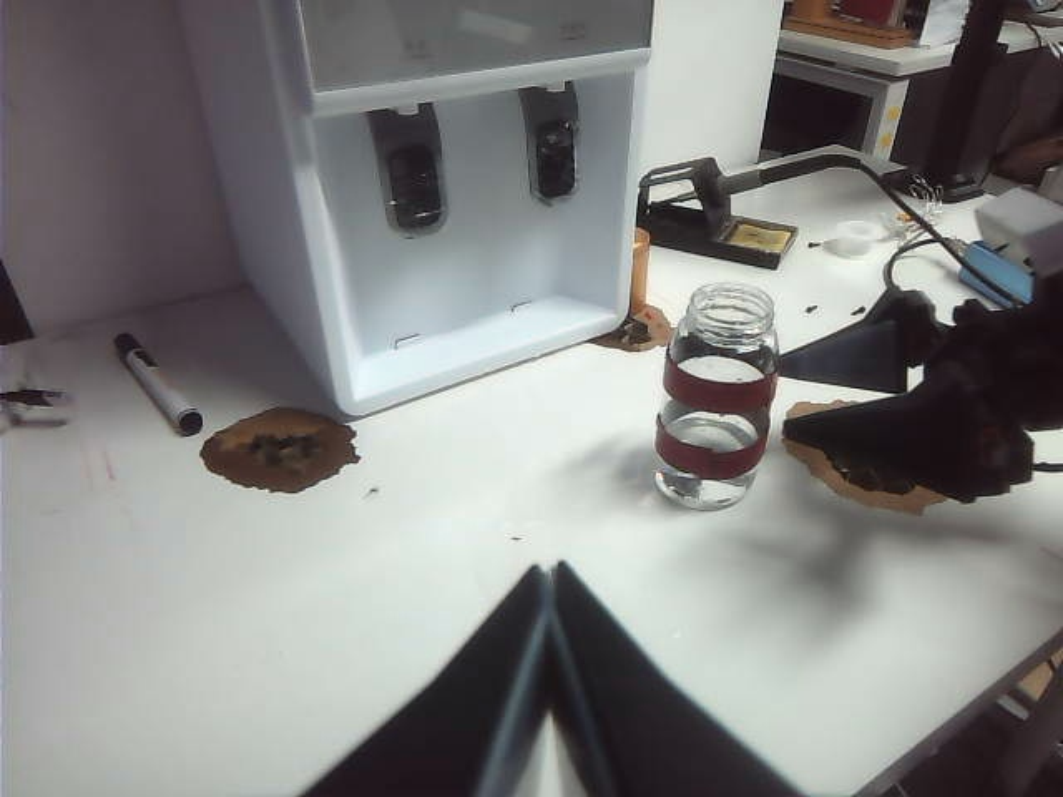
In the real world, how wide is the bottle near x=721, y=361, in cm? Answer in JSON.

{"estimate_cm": 5.8}

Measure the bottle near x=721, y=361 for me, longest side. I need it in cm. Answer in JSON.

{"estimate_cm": 13.6}

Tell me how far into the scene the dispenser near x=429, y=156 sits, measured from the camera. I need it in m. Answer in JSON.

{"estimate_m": 0.463}

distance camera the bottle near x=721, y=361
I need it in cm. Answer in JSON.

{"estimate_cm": 40.3}

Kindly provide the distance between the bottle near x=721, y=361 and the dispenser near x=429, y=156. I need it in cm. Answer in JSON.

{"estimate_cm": 21.8}

